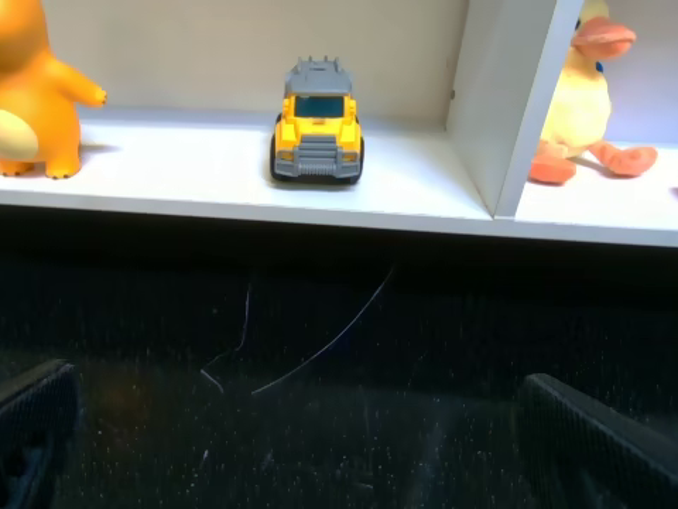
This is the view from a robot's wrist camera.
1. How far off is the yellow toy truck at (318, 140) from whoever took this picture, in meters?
I'd estimate 0.289 m.
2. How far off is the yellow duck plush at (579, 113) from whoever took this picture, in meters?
I'd estimate 0.321 m.
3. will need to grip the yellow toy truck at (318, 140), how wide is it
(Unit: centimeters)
My estimate is 5.2 cm.
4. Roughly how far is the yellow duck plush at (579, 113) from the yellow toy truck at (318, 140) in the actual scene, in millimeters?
Estimated: 193 mm.
